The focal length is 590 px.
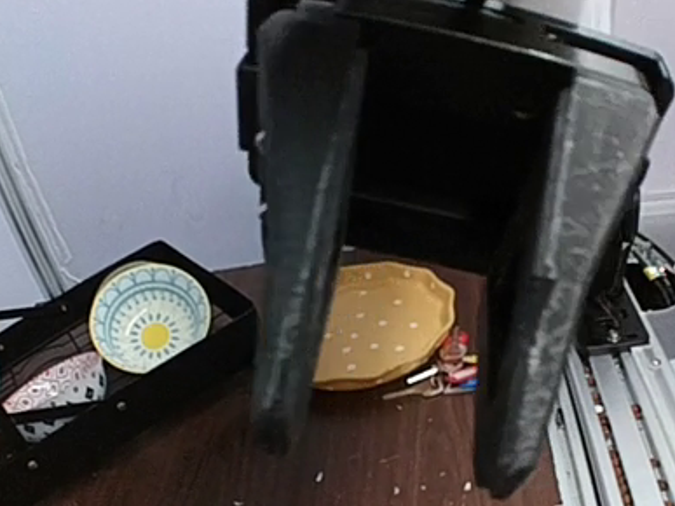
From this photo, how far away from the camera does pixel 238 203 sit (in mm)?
805

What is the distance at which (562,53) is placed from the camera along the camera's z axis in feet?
0.362

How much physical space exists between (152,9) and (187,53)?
75 millimetres

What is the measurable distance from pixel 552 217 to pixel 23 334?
2.371 feet

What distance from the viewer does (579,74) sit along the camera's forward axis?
0.346 feet

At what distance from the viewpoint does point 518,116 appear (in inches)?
4.57

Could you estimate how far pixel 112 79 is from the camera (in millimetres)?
738

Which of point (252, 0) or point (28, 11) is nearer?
point (252, 0)

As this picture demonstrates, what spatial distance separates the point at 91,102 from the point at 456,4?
0.753 meters

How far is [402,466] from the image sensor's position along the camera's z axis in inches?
16.77

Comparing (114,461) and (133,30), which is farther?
(133,30)

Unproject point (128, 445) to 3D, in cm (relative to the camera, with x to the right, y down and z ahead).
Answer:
(-20.2, 17.7, 51.4)

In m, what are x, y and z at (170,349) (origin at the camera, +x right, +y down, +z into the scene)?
(-0.175, 0.097, 0.590)

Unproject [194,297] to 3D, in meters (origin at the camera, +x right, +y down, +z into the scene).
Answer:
(-0.147, 0.043, 0.590)

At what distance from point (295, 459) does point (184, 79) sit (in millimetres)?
507

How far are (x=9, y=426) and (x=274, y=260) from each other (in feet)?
1.440

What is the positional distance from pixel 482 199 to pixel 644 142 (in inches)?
1.95

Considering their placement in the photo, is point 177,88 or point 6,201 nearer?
point 177,88

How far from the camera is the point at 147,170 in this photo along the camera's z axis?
0.798 metres

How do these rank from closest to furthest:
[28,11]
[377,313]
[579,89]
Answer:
[579,89]
[377,313]
[28,11]

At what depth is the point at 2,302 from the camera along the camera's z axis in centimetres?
79.9

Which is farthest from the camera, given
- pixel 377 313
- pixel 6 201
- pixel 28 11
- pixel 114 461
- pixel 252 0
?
pixel 6 201

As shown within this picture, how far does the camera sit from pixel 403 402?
0.488 metres
